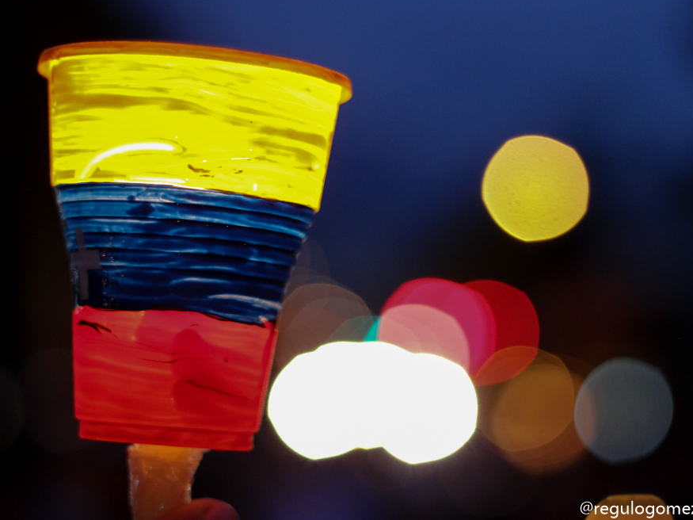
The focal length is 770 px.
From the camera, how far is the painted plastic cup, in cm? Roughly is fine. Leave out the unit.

18

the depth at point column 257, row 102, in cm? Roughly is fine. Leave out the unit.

18

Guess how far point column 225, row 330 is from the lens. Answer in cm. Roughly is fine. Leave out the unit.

18

